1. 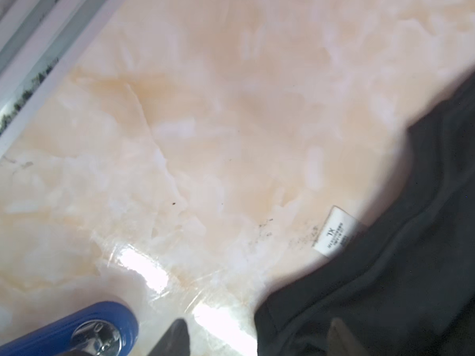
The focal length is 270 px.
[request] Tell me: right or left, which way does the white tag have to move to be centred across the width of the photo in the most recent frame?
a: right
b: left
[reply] b
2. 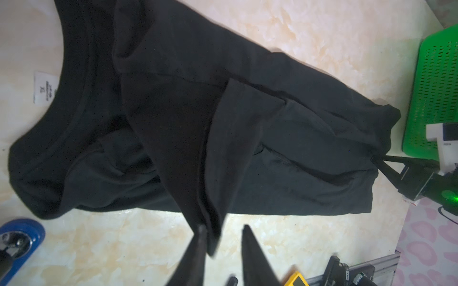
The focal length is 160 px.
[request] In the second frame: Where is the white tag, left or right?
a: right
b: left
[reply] b
